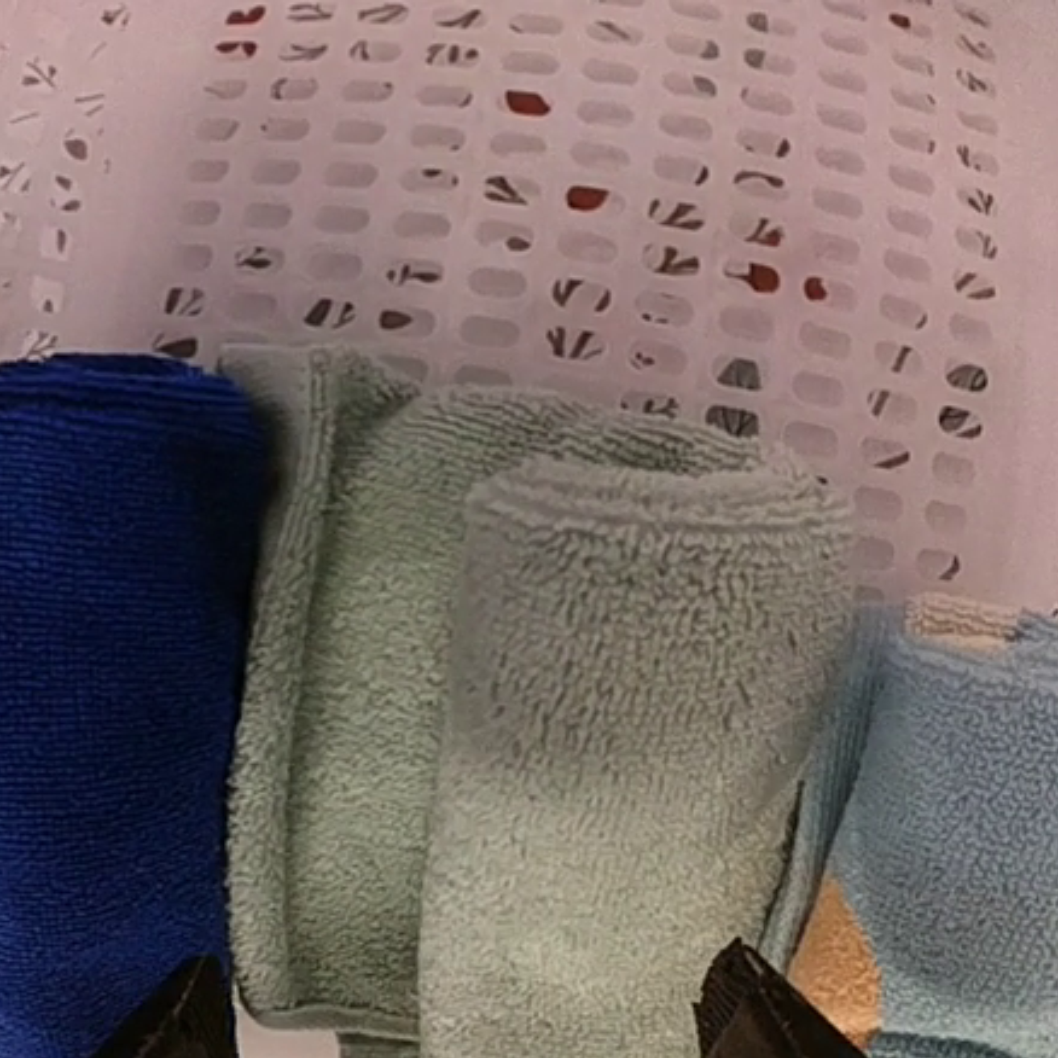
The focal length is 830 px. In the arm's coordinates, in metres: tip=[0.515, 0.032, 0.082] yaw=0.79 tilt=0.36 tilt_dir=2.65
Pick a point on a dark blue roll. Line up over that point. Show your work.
Dark blue roll: pixel (56, 513)
Going straight down, the gripper lands at: (479, 924)
Gap right in the picture: about -0.053 m
Gap up in the picture: about 0.061 m
Picture right, in the arm's axes = (cos(yaw), sin(yaw)) = (cos(0.79), sin(0.79)) = (0.704, 0.710)
Picture up, in the arm's axes = (-sin(yaw), cos(yaw)) = (-0.710, 0.704)
Move = gap right * picture right + gap up * picture up = -0.053 * (0.704, 0.710) + 0.061 * (-0.710, 0.704) = (-0.081, 0.005) m
New position = tip + move = (0.515, 0.032) + (-0.081, 0.005) = (0.434, 0.037) m
Length of the move = sqrt((-0.081)^2 + 0.005^2) = 0.081 m
Already lined up (within 0.02 m)? 0.081 >= 0.02, so no
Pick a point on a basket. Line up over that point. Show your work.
Basket: pixel (904, 240)
Going straight down, the gripper lands at: (479, 924)
Gap right in the picture: about 0.086 m
Gap up in the picture: about 0.113 m
Picture right, in the arm's axes = (cos(yaw), sin(yaw)) = (cos(0.79), sin(0.79)) = (0.704, 0.710)
Picture up, in the arm's axes = (-sin(yaw), cos(yaw)) = (-0.710, 0.704)
Move = gap right * picture right + gap up * picture up = 0.086 * (0.704, 0.710) + 0.113 * (-0.710, 0.704) = (-0.020, 0.141) m
New position = tip + move = (0.515, 0.032) + (-0.020, 0.141) = (0.495, 0.173) m
Length of the move = sqrt((-0.020)^2 + 0.141^2) = 0.142 m
Already lined up (within 0.02 m)? 0.142 >= 0.02, so no
